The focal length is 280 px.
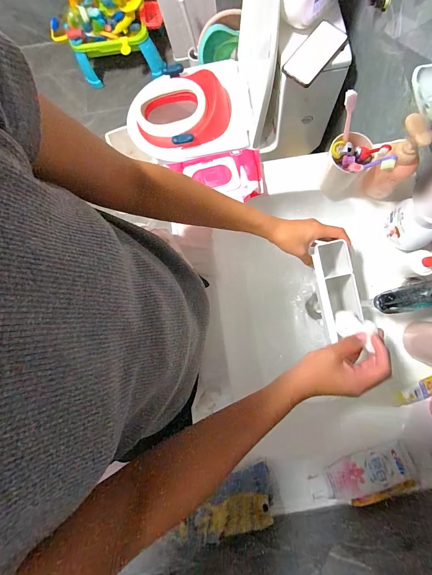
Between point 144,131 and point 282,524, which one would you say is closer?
point 282,524

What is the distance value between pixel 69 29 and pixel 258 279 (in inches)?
55.44

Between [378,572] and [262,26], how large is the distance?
47.04 inches

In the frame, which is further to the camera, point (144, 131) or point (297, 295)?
point (144, 131)

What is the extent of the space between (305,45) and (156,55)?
100.6 centimetres

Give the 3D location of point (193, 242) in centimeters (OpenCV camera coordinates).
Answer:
(-3.7, -9.2, 51.9)

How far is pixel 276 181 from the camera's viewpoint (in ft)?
1.654

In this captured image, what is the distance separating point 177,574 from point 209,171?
1.922 ft

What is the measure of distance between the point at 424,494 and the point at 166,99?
3.893 feet

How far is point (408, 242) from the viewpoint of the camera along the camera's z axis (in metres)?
0.420

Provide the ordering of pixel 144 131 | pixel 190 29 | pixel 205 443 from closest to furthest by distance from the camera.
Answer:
pixel 205 443 < pixel 144 131 < pixel 190 29

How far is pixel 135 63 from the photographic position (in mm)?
1290

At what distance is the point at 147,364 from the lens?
0.306 m

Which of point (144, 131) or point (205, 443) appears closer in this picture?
point (205, 443)

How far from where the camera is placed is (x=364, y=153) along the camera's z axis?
1.219 feet

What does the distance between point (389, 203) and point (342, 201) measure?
0.085 m

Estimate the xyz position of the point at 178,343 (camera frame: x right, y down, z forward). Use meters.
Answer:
(-0.040, 0.061, 0.347)

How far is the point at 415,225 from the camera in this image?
1.297ft

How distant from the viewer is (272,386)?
14.30 inches

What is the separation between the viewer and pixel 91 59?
4.227 feet

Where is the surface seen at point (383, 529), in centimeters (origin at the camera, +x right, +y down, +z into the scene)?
(23.2, 32.2, 39.8)

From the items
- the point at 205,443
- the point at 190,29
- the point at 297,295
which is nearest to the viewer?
the point at 205,443

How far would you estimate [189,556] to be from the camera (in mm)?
446
